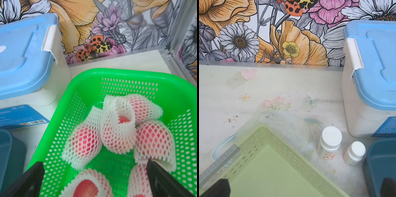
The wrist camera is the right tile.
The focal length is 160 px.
Input: The surface at <225, 19> vs the pale green tray at <281, 196>, which is nearer the lens?
A. the pale green tray at <281, 196>
B. the surface at <225, 19>
Output: A
Input: The surface at <375, 28> vs the surface at <199, 3>, which is nearer the lens?
A. the surface at <375, 28>
B. the surface at <199, 3>
Output: A
Input: The surface at <203, 17> vs the surface at <245, 154>, which is nearer the lens?
A. the surface at <245, 154>
B. the surface at <203, 17>
Output: A
Input: The surface at <287, 150> vs the surface at <328, 55>, which is nearer the lens?
A. the surface at <287, 150>
B. the surface at <328, 55>
Output: A
Input: In three-dimensional space, how far apart are the surface at <245, 154> and the pale green tray at <281, 196>?
A. 108mm
B. 66mm
Output: A
Input: Kindly provide the distance between the surface at <203, 17> and the surface at <225, 19>.
A. 123mm
B. 61mm
Output: B
